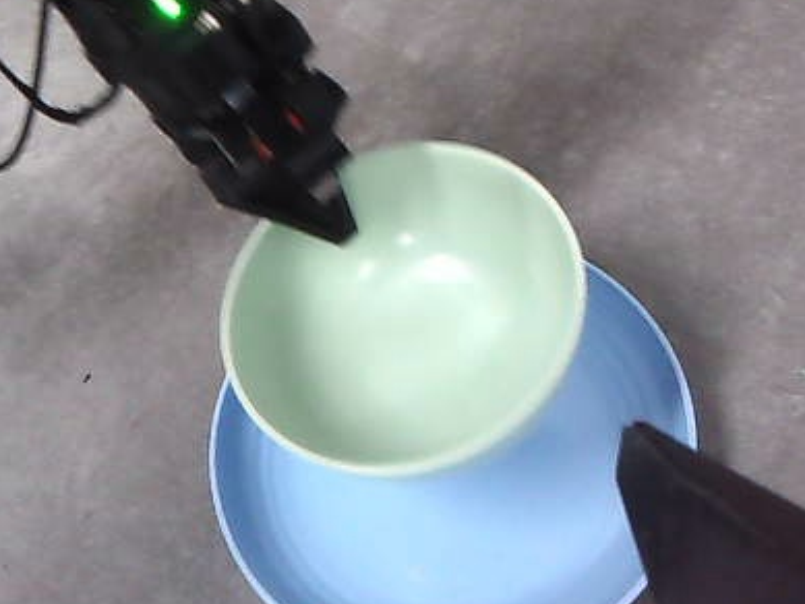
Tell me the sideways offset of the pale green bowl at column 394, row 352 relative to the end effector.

right 0.047 m

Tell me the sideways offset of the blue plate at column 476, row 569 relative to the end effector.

right 0.079 m

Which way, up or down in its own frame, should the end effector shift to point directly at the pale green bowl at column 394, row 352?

down

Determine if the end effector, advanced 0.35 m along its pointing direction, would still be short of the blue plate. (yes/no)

no

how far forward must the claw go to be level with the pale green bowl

0.227 m

